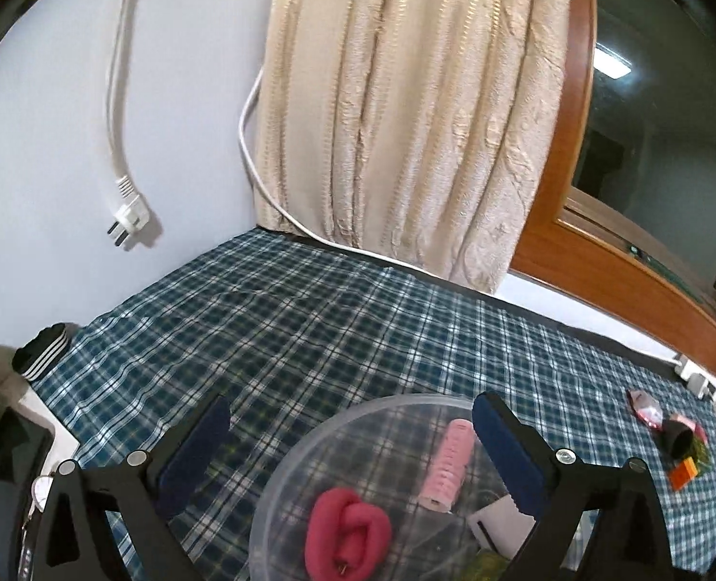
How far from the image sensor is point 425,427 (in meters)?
0.215

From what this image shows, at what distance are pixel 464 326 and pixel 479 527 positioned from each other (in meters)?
0.258

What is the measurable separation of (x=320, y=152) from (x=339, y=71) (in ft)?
0.402

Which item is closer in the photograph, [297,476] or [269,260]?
[297,476]

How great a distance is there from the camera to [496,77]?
0.281 meters

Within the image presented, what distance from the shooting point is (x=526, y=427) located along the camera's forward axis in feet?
0.253

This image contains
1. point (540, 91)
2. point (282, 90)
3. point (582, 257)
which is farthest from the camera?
point (582, 257)

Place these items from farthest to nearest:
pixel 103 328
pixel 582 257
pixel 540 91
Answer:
pixel 582 257 > pixel 540 91 > pixel 103 328

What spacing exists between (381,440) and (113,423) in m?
0.214

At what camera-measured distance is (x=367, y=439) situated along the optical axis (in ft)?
0.669

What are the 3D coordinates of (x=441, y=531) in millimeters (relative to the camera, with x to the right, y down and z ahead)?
(57, 160, 143)

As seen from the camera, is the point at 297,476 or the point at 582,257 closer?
the point at 297,476

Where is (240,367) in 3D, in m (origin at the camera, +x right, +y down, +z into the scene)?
(-0.102, 0.066, 0.236)

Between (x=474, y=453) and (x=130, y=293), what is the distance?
0.413 meters

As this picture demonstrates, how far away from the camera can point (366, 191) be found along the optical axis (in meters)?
0.419

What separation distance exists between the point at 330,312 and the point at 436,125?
273mm

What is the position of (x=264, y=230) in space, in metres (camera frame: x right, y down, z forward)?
(-0.166, -0.108, 0.504)

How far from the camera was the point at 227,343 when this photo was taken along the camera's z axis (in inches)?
10.07

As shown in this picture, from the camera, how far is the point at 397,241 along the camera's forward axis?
0.455 m

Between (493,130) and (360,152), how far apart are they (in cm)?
18.5

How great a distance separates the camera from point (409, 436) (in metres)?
0.212

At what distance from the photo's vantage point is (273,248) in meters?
0.452

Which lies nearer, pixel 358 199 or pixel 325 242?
pixel 358 199
